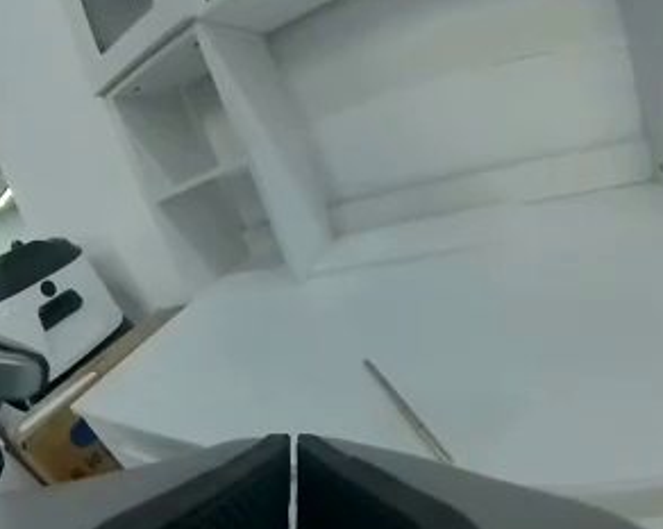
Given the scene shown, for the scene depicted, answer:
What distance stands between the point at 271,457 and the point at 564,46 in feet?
2.54

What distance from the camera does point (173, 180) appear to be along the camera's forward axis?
727mm

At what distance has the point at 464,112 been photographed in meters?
0.64

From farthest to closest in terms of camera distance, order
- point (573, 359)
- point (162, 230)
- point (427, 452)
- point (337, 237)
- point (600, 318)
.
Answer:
point (337, 237), point (162, 230), point (600, 318), point (573, 359), point (427, 452)

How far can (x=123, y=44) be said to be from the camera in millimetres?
504

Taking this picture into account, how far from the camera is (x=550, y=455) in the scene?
21.0cm

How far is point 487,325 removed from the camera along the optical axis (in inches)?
14.42

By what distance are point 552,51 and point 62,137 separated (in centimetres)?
150.6

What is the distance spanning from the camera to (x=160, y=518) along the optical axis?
2.03 inches

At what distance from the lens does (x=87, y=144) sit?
0.99 m

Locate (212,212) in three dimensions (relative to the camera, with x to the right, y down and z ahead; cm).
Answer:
(-30.1, -13.4, 83.0)

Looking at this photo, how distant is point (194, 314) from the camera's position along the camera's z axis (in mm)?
670

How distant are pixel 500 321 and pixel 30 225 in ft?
6.59

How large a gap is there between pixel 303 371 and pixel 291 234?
30.5 cm

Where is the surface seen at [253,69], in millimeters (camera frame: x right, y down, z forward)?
(-145, -381, 601)

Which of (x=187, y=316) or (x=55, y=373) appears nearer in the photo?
(x=187, y=316)

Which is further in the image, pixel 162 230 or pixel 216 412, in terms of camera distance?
pixel 162 230

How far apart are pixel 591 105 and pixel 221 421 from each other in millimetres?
805

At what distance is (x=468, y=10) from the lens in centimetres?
54.7

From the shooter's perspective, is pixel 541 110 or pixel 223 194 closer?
pixel 541 110

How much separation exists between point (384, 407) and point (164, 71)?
0.71 metres

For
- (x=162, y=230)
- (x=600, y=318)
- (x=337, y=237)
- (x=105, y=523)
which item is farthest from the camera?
(x=337, y=237)

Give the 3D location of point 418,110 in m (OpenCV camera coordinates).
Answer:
(0.182, -0.313, 0.662)
